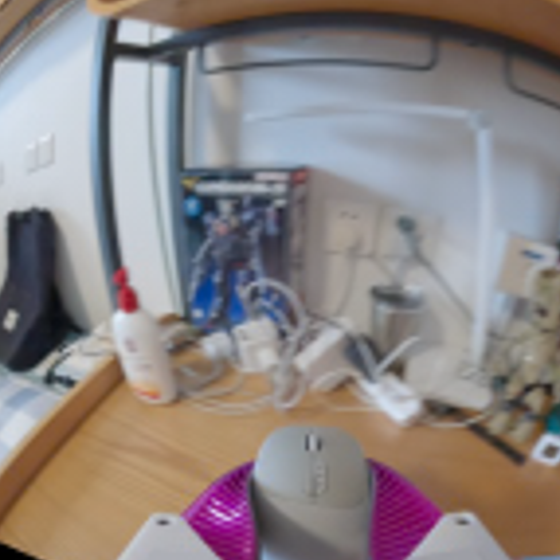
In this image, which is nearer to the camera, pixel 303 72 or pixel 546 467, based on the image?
pixel 546 467

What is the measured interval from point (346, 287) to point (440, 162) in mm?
261

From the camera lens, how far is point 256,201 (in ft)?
1.617

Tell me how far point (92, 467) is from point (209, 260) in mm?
368

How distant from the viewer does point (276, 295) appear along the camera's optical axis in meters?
0.546

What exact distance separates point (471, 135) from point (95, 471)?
0.697 m

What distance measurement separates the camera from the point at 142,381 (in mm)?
443

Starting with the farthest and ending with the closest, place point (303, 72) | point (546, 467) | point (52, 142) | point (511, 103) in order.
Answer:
1. point (52, 142)
2. point (303, 72)
3. point (511, 103)
4. point (546, 467)

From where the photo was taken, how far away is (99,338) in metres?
0.662

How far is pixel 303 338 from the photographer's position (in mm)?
543

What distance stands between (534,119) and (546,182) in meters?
0.102

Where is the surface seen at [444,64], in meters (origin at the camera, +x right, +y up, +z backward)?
(0.230, 0.335, -0.388)

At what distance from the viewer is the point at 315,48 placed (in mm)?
444

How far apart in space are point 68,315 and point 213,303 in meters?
0.644

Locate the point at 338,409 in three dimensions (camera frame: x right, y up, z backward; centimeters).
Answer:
(8.2, -18.0, -45.1)

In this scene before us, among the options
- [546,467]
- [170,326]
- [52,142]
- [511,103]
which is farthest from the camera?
[52,142]

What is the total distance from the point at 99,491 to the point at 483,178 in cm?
61.8

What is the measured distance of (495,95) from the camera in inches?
14.78

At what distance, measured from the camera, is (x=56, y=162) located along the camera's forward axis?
2.367ft

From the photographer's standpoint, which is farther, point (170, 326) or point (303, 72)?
point (170, 326)

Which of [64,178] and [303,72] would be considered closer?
[303,72]

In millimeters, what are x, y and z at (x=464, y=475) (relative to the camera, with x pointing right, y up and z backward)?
(227, -235, -326)

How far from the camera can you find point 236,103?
526mm
